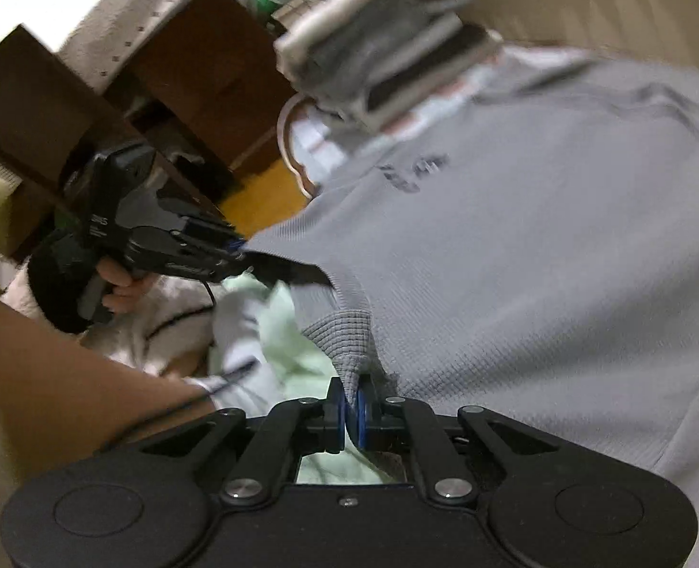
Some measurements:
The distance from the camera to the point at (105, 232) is 25.6 centimetres.
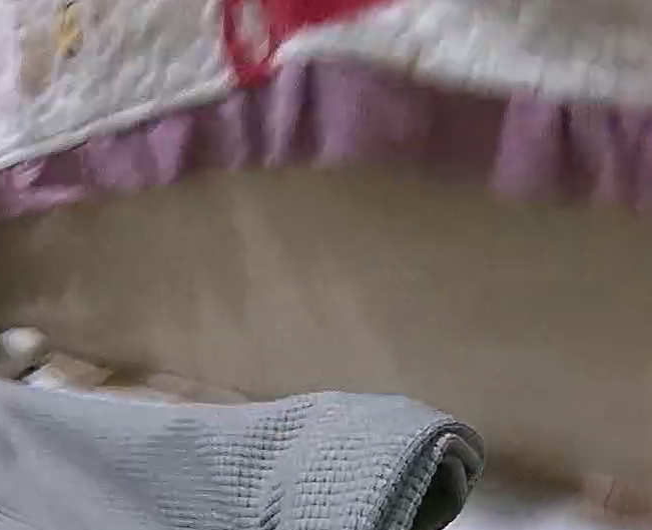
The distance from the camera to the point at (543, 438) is 39.1 centimetres.
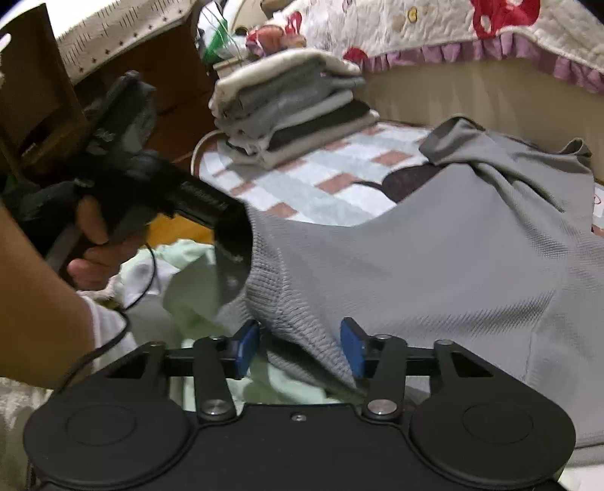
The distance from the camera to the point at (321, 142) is 68.5 centimetres.
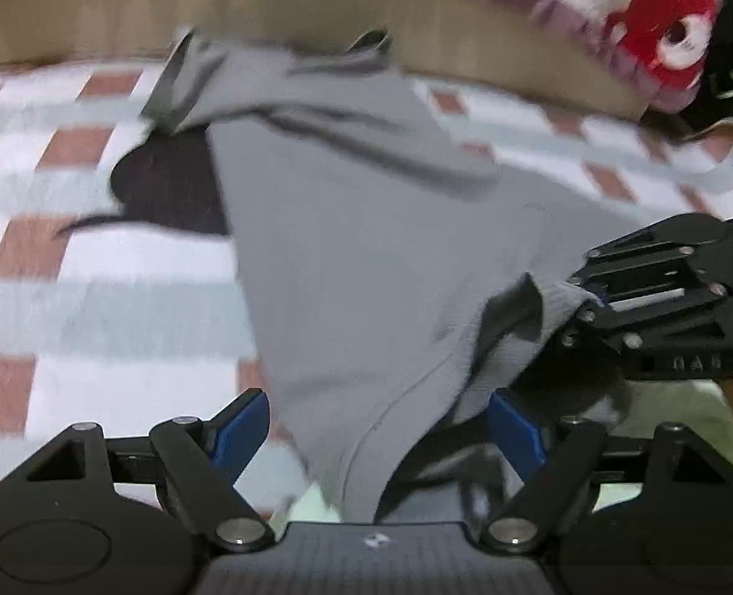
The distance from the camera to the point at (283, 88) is 44.8 centimetres.
